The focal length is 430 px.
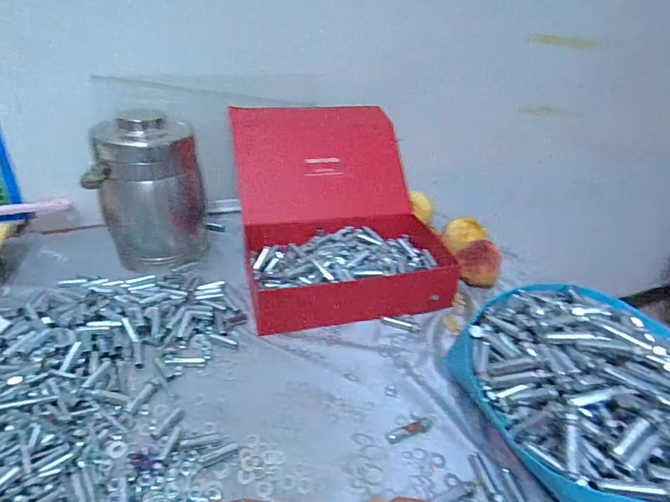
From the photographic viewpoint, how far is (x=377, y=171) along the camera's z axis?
0.766 m

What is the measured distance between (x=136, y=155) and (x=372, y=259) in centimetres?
38.1

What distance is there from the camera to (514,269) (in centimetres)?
77.4

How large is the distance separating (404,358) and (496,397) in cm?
15.0

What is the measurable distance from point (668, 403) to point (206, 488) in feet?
1.360

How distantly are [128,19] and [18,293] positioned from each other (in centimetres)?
50.6

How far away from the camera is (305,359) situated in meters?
0.560

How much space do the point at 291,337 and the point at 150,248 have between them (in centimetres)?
28.5

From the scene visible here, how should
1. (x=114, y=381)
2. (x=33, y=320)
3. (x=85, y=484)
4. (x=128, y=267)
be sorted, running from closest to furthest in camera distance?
(x=85, y=484) < (x=114, y=381) < (x=33, y=320) < (x=128, y=267)

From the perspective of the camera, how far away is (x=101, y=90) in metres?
0.773

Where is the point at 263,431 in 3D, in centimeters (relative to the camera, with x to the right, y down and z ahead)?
(-7.8, 19.7, 47.0)

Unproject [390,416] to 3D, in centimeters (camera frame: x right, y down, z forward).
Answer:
(6.3, 18.9, 49.6)

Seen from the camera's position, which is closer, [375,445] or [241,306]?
[375,445]

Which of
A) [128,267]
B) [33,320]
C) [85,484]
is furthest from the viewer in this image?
[128,267]

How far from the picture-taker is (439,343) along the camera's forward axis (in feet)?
1.940

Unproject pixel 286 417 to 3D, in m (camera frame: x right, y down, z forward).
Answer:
(-0.055, 0.188, 0.488)

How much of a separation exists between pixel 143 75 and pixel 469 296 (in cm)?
71.1

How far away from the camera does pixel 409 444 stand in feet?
1.536

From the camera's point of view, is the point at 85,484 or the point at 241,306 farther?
the point at 241,306

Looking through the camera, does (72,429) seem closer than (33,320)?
Yes

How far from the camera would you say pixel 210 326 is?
58.6 centimetres

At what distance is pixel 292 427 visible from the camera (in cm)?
47.8

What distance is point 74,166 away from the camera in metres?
0.783
